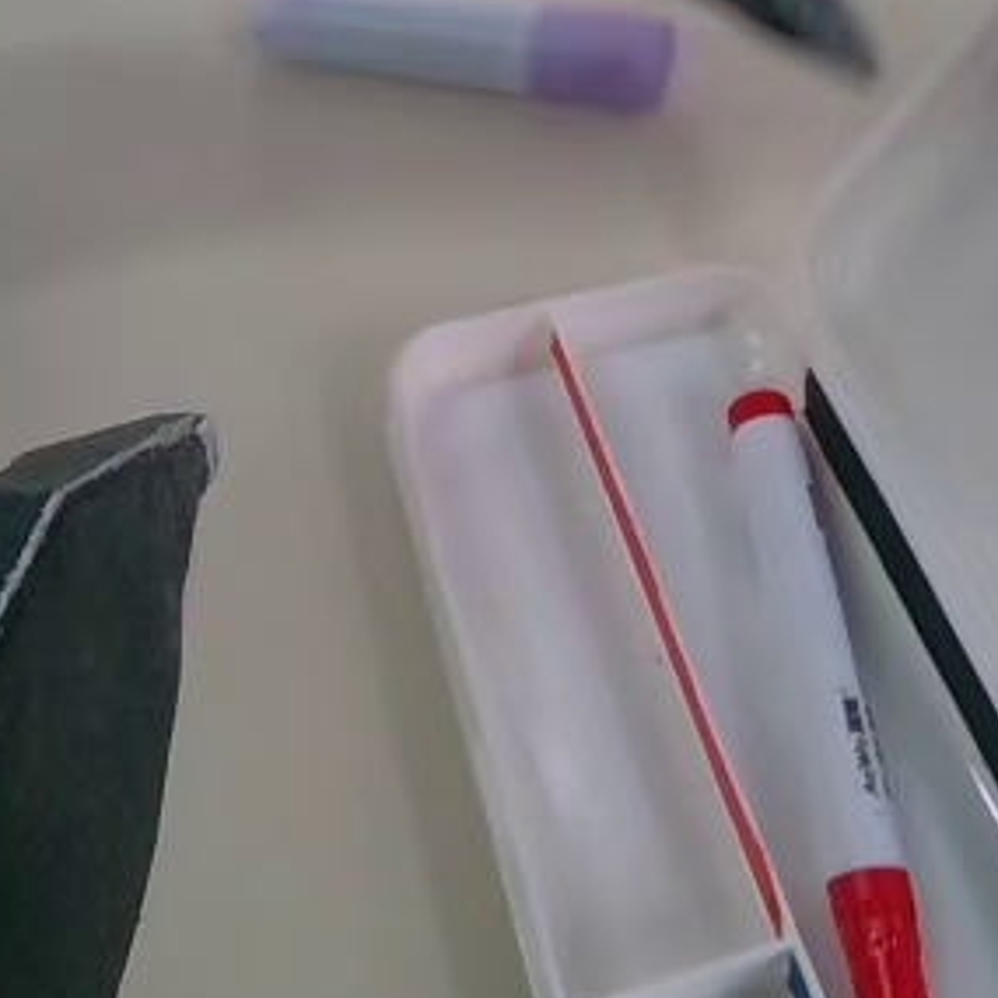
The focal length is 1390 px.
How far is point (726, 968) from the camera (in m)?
0.210
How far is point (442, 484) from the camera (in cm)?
27.9
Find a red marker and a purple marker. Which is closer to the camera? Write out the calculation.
Red marker: at (856, 828), depth ≈ 22.3 cm
Purple marker: at (590, 57), depth ≈ 34.9 cm
Comparison: 22.3 < 34.9
Closer to the camera: red marker
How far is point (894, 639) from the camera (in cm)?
25.2
